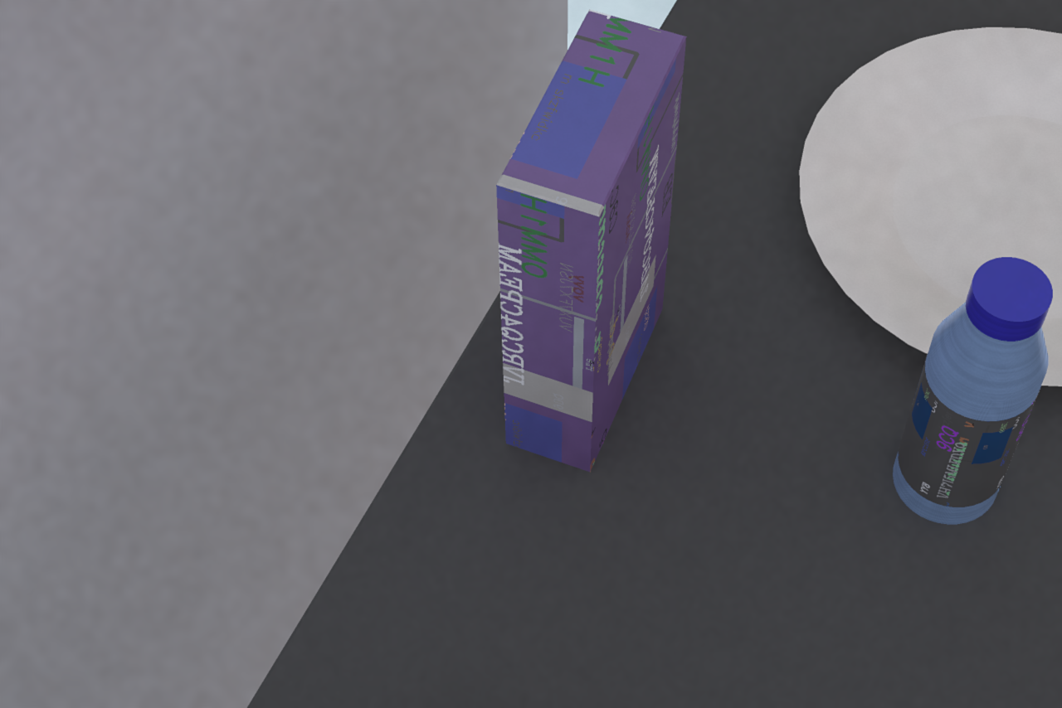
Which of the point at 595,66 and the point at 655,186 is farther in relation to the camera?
the point at 655,186

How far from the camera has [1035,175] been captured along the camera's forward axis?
35.35 inches

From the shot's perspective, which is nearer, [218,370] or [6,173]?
[6,173]

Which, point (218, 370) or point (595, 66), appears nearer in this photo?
point (595, 66)

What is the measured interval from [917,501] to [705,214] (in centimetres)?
18.3

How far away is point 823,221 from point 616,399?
0.456ft

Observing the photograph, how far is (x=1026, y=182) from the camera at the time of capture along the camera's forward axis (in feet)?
2.938

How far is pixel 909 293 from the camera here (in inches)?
33.50

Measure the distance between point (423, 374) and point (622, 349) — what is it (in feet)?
2.607

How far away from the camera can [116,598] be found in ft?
3.811

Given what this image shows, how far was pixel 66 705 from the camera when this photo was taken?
1151 millimetres

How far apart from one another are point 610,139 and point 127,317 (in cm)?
44.2

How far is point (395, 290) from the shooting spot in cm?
143.2

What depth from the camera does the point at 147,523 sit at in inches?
45.79

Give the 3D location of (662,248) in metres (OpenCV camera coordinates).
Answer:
(0.057, -0.046, 0.807)

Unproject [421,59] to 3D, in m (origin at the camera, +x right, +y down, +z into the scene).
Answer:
(-0.077, -0.208, 1.305)

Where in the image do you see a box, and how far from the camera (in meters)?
[587,235], 0.673 meters

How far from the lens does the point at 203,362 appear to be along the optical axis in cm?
115.3
